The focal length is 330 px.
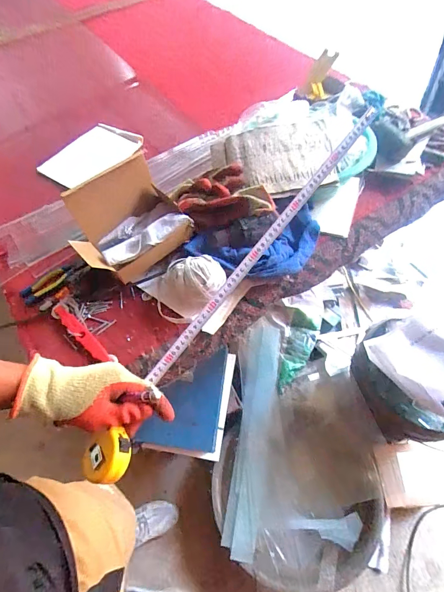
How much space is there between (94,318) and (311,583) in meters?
1.010

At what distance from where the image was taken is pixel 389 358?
2.965 feet

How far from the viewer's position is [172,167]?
2.950 ft

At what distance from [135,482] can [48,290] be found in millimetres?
907

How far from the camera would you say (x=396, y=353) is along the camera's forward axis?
90.3cm

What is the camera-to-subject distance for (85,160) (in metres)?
1.060

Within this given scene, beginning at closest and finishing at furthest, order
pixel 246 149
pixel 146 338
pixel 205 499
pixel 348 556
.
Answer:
1. pixel 146 338
2. pixel 246 149
3. pixel 348 556
4. pixel 205 499

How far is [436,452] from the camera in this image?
1360 mm

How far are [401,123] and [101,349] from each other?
0.941m

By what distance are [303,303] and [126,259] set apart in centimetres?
84.7

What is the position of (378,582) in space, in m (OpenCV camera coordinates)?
(0.513, 0.942, 1.086)

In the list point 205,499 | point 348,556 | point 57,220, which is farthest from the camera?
point 205,499

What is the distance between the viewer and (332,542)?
3.403ft

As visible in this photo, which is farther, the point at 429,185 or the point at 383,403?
the point at 383,403

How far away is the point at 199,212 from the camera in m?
0.710

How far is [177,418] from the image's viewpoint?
1060 millimetres

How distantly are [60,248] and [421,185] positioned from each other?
0.913 m

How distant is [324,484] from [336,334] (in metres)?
0.609

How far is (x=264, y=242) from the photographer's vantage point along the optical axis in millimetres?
503

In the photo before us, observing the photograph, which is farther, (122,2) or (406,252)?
(406,252)

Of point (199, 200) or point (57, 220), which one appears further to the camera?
point (57, 220)

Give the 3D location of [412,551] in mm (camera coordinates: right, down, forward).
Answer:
(651, 871, 1129)

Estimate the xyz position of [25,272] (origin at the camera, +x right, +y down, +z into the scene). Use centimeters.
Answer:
(-44.9, -5.3, 75.6)
